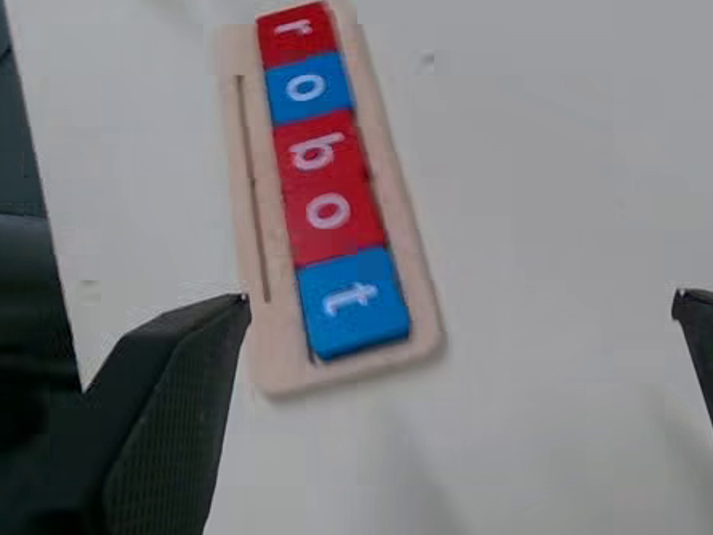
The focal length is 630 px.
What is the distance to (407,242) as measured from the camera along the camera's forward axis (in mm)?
194

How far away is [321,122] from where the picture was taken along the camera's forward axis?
21.7 cm

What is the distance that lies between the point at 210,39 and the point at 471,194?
0.385ft

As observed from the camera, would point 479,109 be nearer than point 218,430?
No

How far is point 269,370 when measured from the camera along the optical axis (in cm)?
18.4

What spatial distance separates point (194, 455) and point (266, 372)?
0.106m

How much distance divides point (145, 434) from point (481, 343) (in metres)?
0.126

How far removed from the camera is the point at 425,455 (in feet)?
0.550

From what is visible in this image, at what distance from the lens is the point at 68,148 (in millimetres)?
227

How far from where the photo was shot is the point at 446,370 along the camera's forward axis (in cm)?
17.6

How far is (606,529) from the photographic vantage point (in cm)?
15.1

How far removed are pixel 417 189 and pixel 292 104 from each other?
0.186 feet

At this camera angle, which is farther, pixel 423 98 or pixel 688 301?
pixel 423 98

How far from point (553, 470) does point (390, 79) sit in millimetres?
138

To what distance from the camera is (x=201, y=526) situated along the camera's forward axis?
8.2 cm

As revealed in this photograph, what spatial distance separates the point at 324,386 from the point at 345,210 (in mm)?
57

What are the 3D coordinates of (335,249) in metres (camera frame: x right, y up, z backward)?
(-0.006, 0.006, -0.197)

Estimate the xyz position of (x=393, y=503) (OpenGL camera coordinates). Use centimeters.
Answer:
(1.0, -6.1, -16.4)

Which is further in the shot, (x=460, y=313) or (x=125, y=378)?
(x=460, y=313)

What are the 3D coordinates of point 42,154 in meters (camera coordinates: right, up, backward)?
(-0.112, 0.041, -0.232)

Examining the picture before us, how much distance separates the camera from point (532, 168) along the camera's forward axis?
0.650ft
